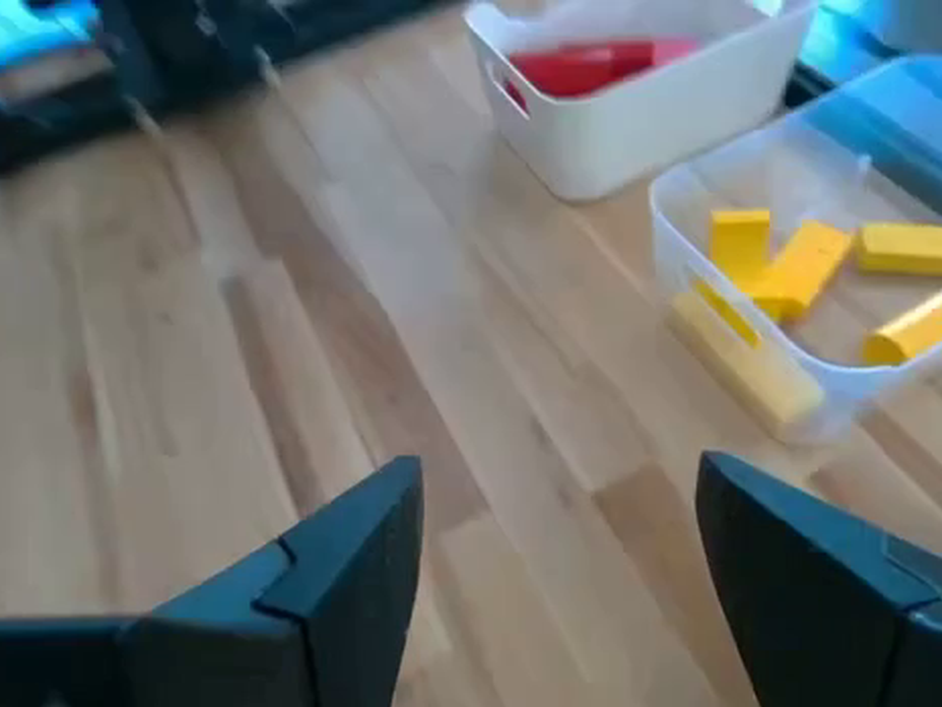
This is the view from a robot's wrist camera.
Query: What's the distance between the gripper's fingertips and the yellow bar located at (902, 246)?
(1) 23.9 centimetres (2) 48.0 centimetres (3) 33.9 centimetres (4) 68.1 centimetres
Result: (3)
